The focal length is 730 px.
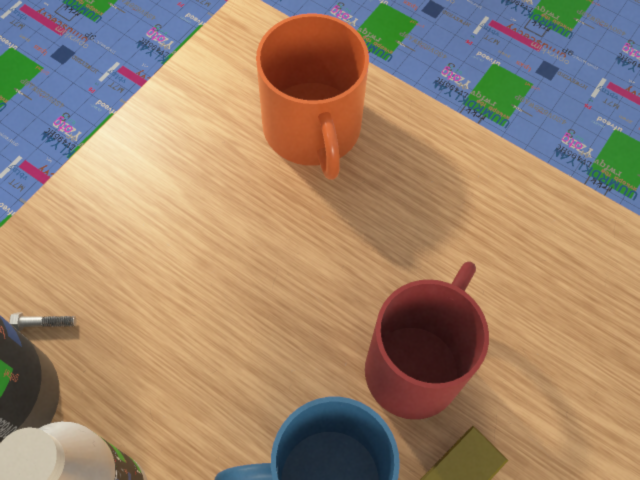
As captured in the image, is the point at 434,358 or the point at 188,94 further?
the point at 188,94

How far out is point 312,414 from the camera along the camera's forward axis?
446mm

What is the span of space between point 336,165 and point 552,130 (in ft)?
3.438

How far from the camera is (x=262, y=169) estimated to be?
0.606m

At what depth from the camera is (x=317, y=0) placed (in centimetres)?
160.5

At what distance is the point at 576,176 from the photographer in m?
1.427

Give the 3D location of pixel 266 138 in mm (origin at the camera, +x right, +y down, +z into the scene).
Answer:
(-45, -86, 614)

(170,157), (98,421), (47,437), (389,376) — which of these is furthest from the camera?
(170,157)

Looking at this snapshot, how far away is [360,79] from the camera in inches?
21.22

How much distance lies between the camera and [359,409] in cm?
42.8

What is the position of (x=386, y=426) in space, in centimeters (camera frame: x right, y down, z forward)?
(3.8, 10.7, 41.9)

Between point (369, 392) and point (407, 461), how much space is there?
0.054 meters

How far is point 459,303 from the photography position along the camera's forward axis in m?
0.473

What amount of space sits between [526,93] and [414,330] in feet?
3.587

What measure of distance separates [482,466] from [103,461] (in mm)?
243

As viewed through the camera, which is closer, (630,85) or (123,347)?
(123,347)

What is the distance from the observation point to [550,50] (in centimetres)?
155.7
